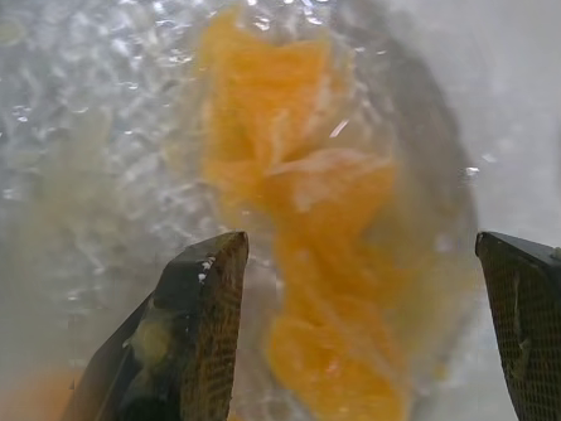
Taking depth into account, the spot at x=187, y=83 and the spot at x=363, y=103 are 44 millimetres apart.
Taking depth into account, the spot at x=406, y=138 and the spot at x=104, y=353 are 84 millimetres apart.
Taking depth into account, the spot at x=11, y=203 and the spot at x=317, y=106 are 82 millimetres apart.
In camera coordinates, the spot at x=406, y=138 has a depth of 120 millimetres.
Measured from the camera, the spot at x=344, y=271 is 115 millimetres away.
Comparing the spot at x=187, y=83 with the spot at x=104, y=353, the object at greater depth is the spot at x=187, y=83.
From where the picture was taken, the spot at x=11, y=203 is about 131 millimetres away.
